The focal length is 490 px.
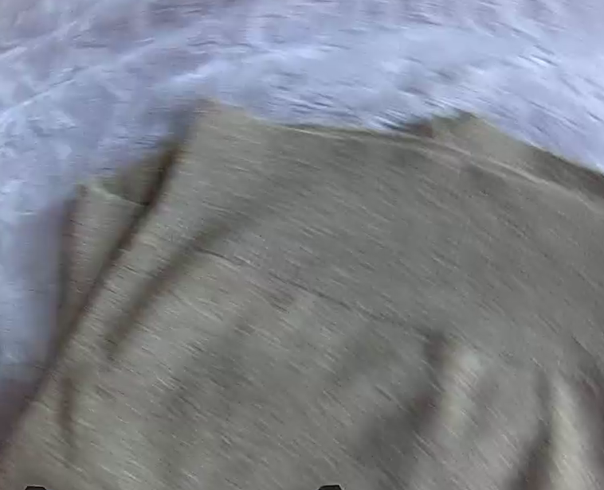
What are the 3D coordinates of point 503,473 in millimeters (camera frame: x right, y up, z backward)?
(88, -86, -175)

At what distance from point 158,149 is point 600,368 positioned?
0.810 feet

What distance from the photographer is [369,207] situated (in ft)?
0.699

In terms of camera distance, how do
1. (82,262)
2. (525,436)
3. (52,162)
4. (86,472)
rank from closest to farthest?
(525,436)
(86,472)
(82,262)
(52,162)

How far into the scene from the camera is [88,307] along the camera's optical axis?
9.53 inches

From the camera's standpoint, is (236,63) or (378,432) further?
(236,63)

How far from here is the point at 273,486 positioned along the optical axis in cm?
19.0

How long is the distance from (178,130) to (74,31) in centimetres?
16.3

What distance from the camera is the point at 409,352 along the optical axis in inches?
7.84

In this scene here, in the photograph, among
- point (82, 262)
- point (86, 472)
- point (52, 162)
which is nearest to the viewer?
point (86, 472)

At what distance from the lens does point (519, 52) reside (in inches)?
8.84

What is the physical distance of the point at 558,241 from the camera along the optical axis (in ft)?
0.637

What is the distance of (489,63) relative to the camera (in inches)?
8.82

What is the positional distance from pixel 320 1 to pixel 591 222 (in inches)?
7.07

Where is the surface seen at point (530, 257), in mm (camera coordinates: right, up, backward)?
(99, 1, -197)

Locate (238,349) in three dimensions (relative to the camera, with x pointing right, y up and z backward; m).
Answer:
(-0.028, -0.047, -0.215)

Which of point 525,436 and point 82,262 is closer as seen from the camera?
point 525,436

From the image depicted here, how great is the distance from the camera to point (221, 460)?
19.9 cm

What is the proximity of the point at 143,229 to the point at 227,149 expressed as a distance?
0.206 feet

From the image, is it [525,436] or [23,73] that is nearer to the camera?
[525,436]

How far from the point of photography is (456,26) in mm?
238

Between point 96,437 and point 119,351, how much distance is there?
0.046 m

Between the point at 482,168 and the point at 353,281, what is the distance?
7.8cm
